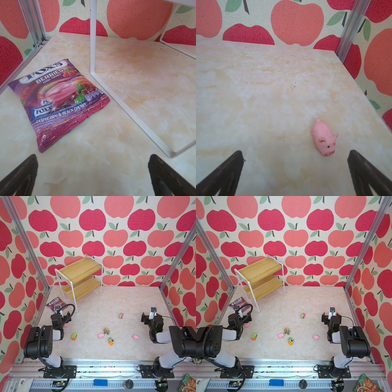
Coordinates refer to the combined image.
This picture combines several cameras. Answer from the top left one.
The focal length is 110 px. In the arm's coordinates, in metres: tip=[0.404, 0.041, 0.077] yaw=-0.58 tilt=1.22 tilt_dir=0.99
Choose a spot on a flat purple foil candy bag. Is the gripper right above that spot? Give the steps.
Flat purple foil candy bag: pixel (60, 100)
Spot straight below the gripper: (93, 177)
Offset right in the picture: about -0.051 m
Offset up in the picture: about 0.089 m
Picture right, in the arm's axes = (cos(yaw), sin(yaw)) = (cos(-0.58), sin(-0.58)) = (0.836, -0.548)
Picture up, in the arm's axes = (-sin(yaw), cos(yaw)) = (0.548, 0.836)
Move = offset right * picture right + offset up * picture up = -0.051 * (0.836, -0.548) + 0.089 * (0.548, 0.836) = (0.006, 0.102) m
Target = tip + move = (0.404, 0.041) + (0.006, 0.102) = (0.410, 0.143) m
Length of the move = sqrt(0.006^2 + 0.102^2) = 0.102 m
Lined up (within 0.02 m)? 0.102 >= 0.02, so no
